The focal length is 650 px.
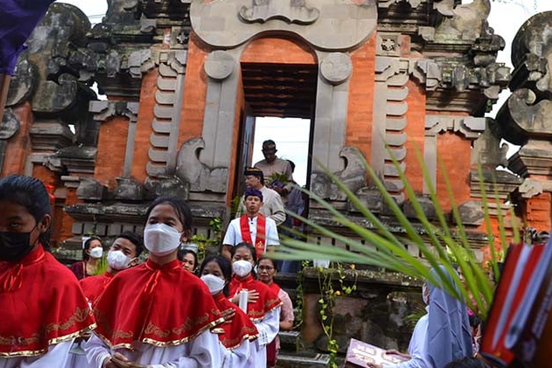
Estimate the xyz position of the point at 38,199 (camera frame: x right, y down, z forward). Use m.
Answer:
(-1.08, 0.07, 2.93)

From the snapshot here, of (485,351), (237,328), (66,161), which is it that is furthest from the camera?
(66,161)

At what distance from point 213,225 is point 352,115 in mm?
2829

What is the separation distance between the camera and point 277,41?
10721mm

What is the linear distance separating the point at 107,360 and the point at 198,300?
0.61 m

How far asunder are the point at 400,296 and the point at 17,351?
5937mm

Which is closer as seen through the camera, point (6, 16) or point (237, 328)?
point (6, 16)

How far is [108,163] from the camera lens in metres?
11.3

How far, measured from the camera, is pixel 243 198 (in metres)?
8.57

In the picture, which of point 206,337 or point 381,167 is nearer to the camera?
point 206,337

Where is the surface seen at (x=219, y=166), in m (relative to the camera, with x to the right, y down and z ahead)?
(-0.91, -0.28, 10.26)

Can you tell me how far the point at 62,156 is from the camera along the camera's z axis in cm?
1208

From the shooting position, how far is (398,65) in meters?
10.5

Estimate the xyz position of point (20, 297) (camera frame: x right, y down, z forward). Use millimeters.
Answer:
(-1131, 502, 2868)

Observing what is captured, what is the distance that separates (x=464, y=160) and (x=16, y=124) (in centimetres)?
838

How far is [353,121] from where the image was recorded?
1030cm

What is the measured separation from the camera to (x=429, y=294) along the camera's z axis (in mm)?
4590

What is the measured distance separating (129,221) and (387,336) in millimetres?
4341

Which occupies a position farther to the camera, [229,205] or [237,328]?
[229,205]

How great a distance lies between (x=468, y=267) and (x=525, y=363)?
0.50 meters

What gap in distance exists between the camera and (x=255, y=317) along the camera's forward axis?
6.31 metres

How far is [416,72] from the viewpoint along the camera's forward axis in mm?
10509

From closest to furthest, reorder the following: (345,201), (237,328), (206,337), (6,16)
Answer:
(6,16), (206,337), (237,328), (345,201)
